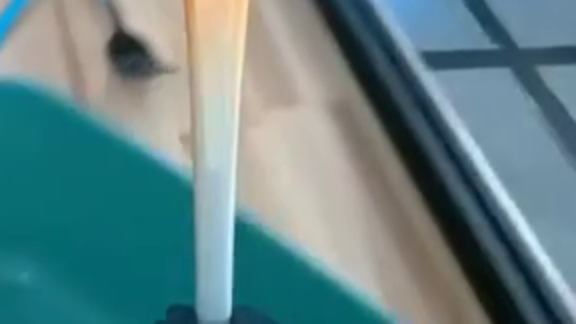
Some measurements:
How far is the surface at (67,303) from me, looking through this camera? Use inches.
8.6 in
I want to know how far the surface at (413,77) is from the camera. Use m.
0.335 m
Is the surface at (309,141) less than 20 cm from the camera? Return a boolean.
false
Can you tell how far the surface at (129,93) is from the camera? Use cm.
30.4 cm
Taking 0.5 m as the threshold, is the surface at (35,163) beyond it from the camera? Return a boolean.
false
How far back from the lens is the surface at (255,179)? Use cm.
28.8 cm
